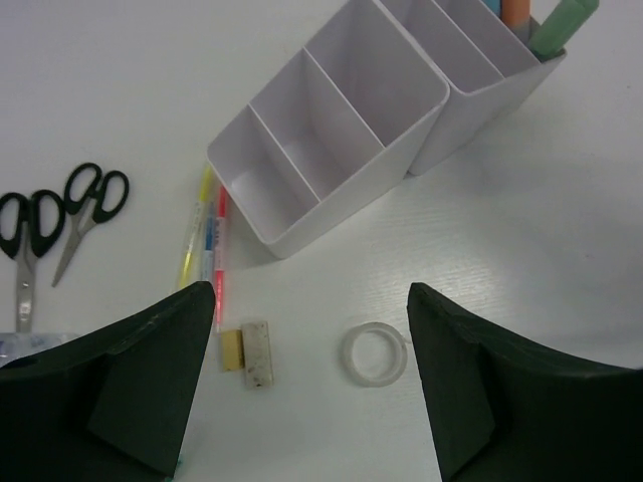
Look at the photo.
Q: In the photo, does the green pen appear to the left of the hand?
A) Yes B) No
A: B)
Q: right shift needed to reach the scissors near [30, 245]?
A) Yes B) No
A: B)
Q: How should I move, left or right, to get my gripper in line with the pale lilac-white organiser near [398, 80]?
A) right B) left
A: A)
Q: What's the distance from my viewpoint to the green pen?
A) 9.6 centimetres B) 27.9 centimetres C) 47.4 centimetres D) 16.4 centimetres
A: B)
